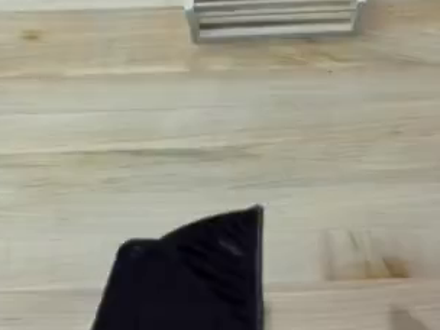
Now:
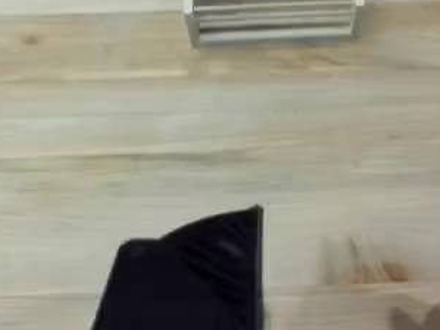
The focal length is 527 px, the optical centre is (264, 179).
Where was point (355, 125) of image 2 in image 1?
[356, 121]
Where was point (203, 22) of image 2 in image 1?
[204, 18]
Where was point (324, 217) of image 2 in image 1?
[325, 214]
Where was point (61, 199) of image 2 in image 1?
[62, 195]
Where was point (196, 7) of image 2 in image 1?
[196, 4]
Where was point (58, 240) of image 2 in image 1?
[59, 236]
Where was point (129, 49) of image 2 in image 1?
[130, 45]
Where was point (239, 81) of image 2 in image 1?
[240, 77]
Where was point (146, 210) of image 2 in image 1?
[147, 206]
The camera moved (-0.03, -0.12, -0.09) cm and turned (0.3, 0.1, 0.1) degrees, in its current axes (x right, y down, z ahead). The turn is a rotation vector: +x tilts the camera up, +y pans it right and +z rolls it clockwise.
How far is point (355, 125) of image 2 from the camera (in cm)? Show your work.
In image 1: (356, 121)
Lens distortion: small
Corrected for the turn = (356, 121) rotated by (-0.3, -0.1, -0.1) degrees = (355, 124)
Parallax in y = 124 - 125 = -1 px, too small to triangulate
Estimated depth ≈ 53.4 cm
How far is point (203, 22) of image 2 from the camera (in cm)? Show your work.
In image 1: (204, 18)
Lens distortion: small
Corrected for the turn = (204, 18) rotated by (-0.3, -0.1, -0.1) degrees = (203, 21)
Parallax in y = 21 - 22 = -1 px, too small to triangulate
Estimated depth ≈ 55.9 cm
